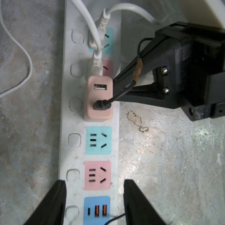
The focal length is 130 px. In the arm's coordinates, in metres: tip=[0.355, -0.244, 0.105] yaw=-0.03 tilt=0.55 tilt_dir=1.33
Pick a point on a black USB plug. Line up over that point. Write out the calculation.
Black USB plug: at (101, 105)
Where the gripper would land: (88, 159)
Error right in the image ≈ 0.007 m
Error up in the image ≈ 0.058 m
Image right, in the arm's axes = (cos(yaw), sin(yaw)) = (cos(-0.03), sin(-0.03)) = (1.000, -0.030)
Image up, in the arm's axes = (-sin(yaw), cos(yaw)) = (0.030, 1.000)
Move = error right * image right + error up * image up = 0.007 * (1.000, -0.030) + 0.058 * (0.030, 1.000) = (0.009, 0.058) m
Goal = tip + move = (0.355, -0.244) + (0.009, 0.058) = (0.364, -0.186) m
Length of the move = sqrt(0.009^2 + 0.058^2) = 0.059 m
Already lined up (within 0.02 m)? 0.059 >= 0.02, so no
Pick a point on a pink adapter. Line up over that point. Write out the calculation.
Pink adapter: at (99, 92)
Where the gripper would land: (88, 159)
Error right in the image ≈ 0.007 m
Error up in the image ≈ 0.071 m
Image right, in the arm's axes = (cos(yaw), sin(yaw)) = (cos(-0.03), sin(-0.03)) = (1.000, -0.030)
Image up, in the arm's axes = (-sin(yaw), cos(yaw)) = (0.030, 1.000)
Move = error right * image right + error up * image up = 0.007 * (1.000, -0.030) + 0.071 * (0.030, 1.000) = (0.009, 0.071) m
Goal = tip + move = (0.355, -0.244) + (0.009, 0.071) = (0.364, -0.173) m
Length of the move = sqrt(0.009^2 + 0.071^2) = 0.072 m
Already lined up (within 0.02 m)? 0.072 >= 0.02, so no
